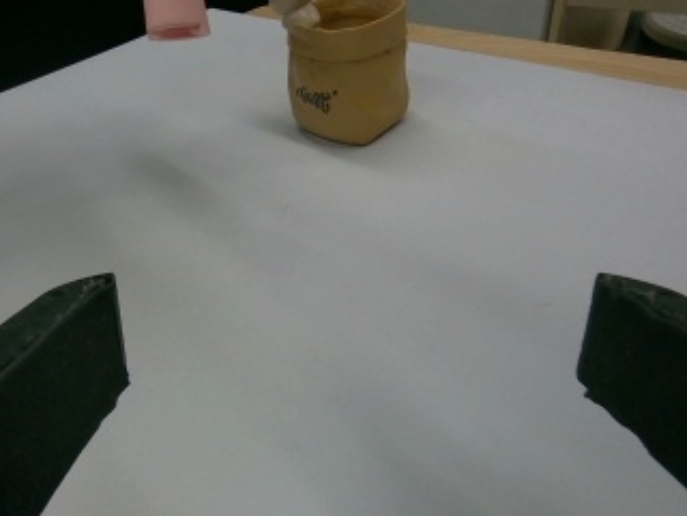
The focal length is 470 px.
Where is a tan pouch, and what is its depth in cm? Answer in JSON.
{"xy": [348, 52], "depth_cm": 27.6}
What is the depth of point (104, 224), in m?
0.301
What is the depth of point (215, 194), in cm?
30.4
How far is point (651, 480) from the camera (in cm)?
14.2
